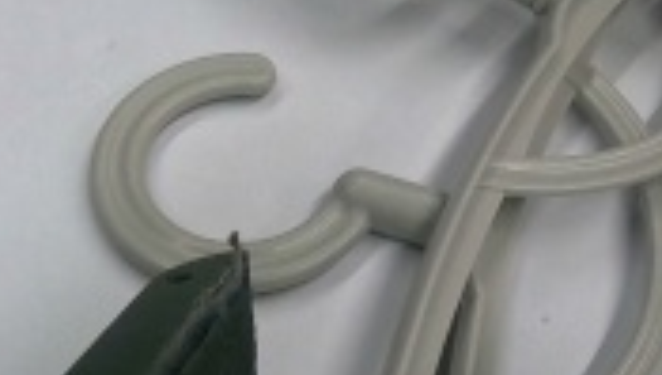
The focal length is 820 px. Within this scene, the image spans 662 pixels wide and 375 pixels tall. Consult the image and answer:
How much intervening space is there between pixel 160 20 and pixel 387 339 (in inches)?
4.25

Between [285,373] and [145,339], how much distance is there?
0.092m

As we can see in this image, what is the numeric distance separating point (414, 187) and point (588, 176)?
0.040 meters

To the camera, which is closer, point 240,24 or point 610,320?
point 610,320

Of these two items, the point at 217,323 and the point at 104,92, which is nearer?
the point at 217,323

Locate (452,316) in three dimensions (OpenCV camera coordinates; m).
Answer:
(0.025, 0.027, 0.166)

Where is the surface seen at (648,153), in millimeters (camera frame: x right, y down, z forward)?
(75, -8, 187)

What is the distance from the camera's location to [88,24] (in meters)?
0.225

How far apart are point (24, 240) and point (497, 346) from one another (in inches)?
4.13

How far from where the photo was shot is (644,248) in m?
0.190

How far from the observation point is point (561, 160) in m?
0.184

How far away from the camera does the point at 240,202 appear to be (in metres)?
0.194

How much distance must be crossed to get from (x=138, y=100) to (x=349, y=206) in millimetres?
58

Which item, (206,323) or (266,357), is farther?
(266,357)

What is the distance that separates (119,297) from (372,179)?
60 millimetres

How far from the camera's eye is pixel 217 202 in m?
0.194

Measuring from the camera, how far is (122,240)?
18.2cm

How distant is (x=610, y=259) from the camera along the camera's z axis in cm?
18.9

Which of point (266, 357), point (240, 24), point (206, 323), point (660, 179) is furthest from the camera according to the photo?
point (240, 24)

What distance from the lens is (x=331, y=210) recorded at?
0.187 metres

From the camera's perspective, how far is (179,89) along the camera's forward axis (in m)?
0.208

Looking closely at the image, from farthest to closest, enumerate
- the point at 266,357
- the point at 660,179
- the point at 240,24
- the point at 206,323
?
the point at 240,24, the point at 660,179, the point at 266,357, the point at 206,323

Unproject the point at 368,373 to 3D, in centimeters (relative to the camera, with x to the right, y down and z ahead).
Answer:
(0.8, 3.9, 17.0)
